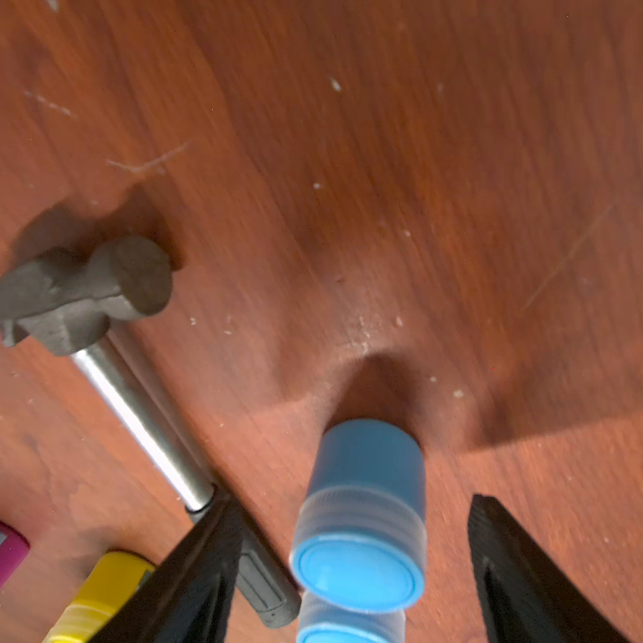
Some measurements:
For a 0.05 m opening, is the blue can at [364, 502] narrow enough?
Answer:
Yes.
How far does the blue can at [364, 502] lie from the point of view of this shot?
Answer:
0.082 m.
